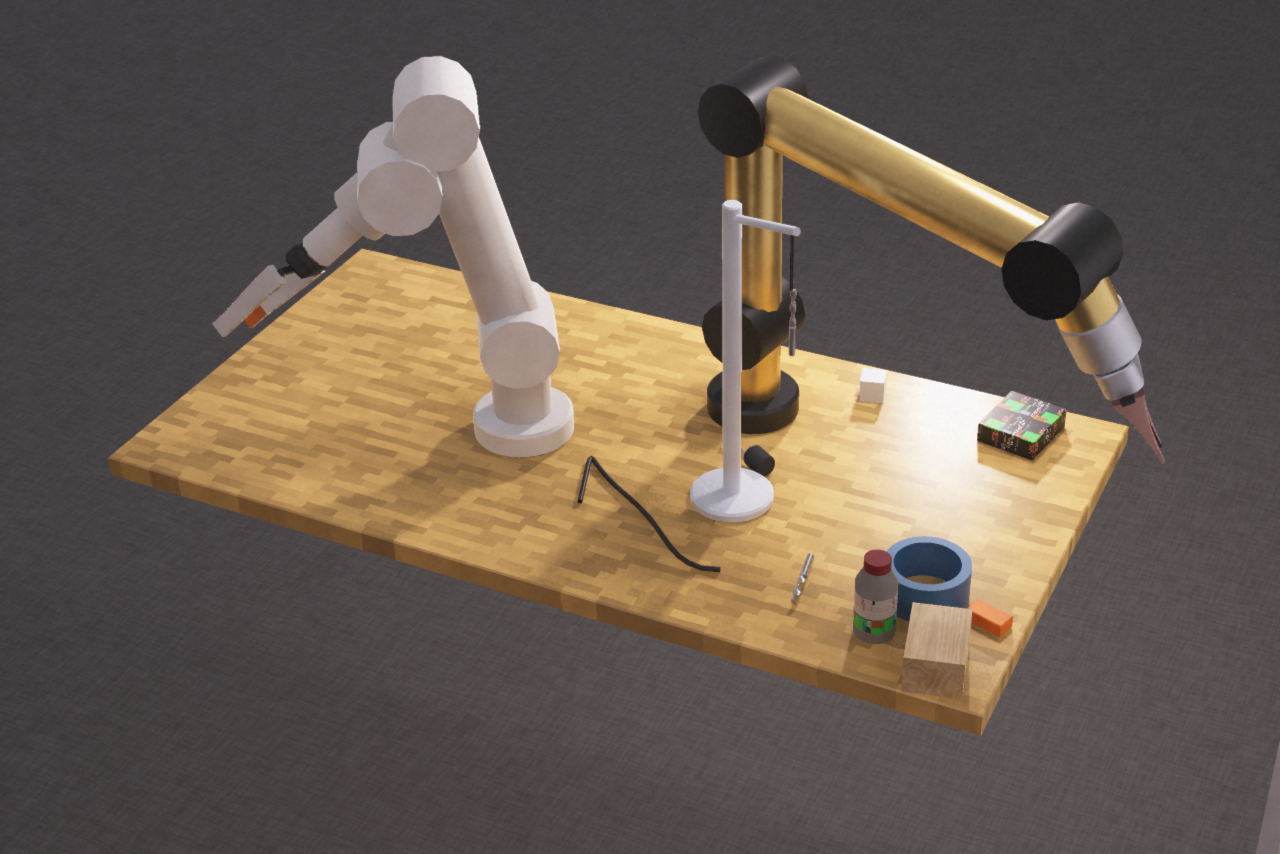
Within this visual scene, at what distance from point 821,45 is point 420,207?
357.3 centimetres

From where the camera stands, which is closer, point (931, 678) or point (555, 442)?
point (931, 678)

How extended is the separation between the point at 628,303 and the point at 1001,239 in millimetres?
2460

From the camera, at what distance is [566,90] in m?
5.449

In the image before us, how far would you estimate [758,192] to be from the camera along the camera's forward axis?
2.342 meters

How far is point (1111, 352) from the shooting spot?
6.822 ft

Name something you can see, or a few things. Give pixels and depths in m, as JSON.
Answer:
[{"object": "block", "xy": [990, 618], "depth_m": 2.175}]

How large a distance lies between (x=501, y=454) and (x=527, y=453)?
34 millimetres

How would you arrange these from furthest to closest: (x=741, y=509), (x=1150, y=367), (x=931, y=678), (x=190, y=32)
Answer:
1. (x=190, y=32)
2. (x=1150, y=367)
3. (x=741, y=509)
4. (x=931, y=678)

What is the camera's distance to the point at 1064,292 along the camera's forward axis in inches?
79.38

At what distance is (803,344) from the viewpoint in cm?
432.7

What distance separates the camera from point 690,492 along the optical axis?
7.845 ft

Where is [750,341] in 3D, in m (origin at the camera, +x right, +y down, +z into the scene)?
(0.136, -0.105, 2.431)

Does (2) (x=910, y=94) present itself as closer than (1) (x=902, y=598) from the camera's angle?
No

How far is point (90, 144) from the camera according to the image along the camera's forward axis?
5245 mm

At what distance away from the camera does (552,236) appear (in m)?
4.762

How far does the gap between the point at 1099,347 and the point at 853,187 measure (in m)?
0.331

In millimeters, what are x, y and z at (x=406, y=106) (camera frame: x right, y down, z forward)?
(-260, -357, 2205)
